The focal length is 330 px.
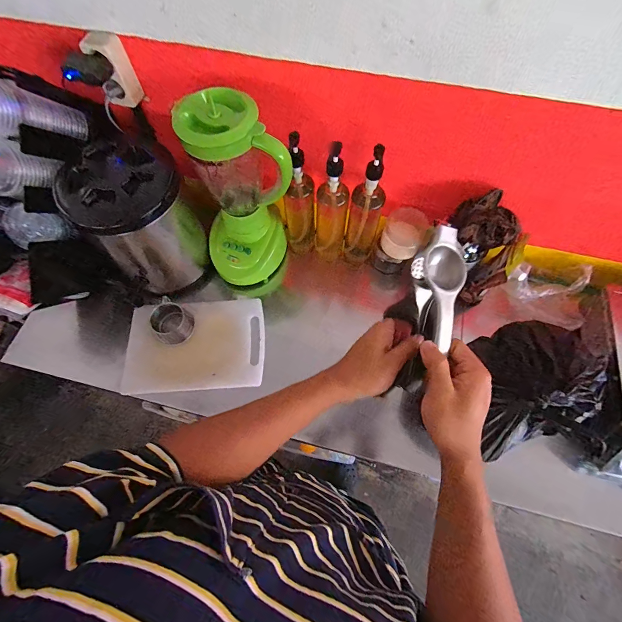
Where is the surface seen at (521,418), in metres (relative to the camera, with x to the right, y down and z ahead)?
(0.345, 0.177, 0.542)

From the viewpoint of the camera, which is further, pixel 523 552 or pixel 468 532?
pixel 523 552

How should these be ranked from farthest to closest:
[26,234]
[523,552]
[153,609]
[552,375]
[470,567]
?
[523,552] > [26,234] > [552,375] > [470,567] > [153,609]

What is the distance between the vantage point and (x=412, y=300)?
410 mm

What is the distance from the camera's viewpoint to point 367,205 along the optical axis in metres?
0.665

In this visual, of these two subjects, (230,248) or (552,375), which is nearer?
(552,375)

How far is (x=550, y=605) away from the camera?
120.3 centimetres

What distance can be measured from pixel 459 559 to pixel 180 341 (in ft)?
2.077

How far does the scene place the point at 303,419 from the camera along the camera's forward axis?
0.399 metres

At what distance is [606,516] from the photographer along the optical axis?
2.380 feet

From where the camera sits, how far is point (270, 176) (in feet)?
2.205

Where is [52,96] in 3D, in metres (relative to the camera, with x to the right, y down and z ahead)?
(-0.467, -0.387, 0.597)

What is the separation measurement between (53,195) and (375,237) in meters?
0.649

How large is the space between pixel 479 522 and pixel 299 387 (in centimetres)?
23.3

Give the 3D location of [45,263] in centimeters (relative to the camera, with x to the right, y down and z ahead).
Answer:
(-51.1, -9.1, 63.6)

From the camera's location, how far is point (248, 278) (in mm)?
796

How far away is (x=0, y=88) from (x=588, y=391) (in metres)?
1.094

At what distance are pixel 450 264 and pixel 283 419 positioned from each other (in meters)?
0.272

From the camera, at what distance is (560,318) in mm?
736

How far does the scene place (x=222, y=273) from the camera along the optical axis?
2.639 ft

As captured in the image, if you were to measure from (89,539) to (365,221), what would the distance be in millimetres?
642

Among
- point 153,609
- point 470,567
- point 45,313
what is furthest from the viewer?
point 45,313

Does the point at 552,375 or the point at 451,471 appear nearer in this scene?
the point at 451,471
